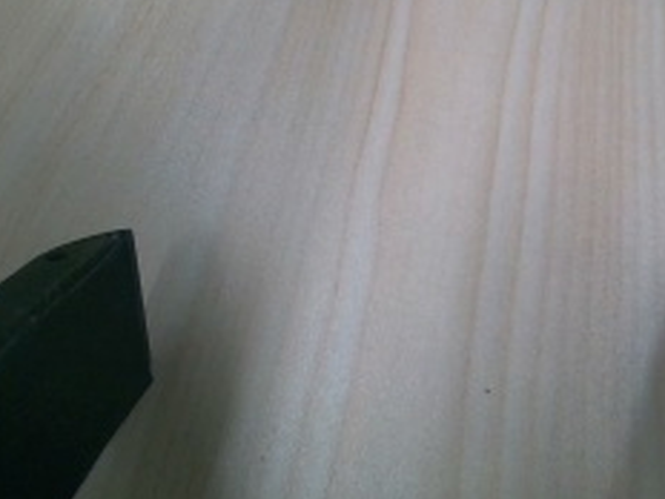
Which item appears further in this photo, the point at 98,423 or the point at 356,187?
the point at 356,187

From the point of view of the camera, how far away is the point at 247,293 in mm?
107

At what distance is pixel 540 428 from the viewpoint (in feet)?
0.312

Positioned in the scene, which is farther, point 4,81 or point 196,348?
point 4,81

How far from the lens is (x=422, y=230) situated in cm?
11.0

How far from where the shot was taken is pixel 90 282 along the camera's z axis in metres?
0.076

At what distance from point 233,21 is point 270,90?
0.020 m

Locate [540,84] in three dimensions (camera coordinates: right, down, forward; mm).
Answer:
(42, -33, 121)

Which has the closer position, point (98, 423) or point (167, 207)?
point (98, 423)

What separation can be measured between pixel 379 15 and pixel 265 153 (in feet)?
0.135

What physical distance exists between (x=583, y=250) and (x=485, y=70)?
0.140 feet

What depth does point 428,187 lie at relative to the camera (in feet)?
0.371

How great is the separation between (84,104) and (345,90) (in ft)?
0.167

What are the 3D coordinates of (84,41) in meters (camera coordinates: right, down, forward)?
(-0.051, -0.043, 0.130)

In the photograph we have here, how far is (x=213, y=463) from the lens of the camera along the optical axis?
0.096 metres

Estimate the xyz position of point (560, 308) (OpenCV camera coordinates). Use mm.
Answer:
(39, 10, 103)

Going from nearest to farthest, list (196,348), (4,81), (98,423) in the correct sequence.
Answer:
1. (98,423)
2. (196,348)
3. (4,81)

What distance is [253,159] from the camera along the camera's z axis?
0.385ft

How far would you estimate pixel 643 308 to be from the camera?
0.334 ft

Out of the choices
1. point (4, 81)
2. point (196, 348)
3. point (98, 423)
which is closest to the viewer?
point (98, 423)

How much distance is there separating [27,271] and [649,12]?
0.129 metres

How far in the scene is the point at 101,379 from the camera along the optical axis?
7.9cm
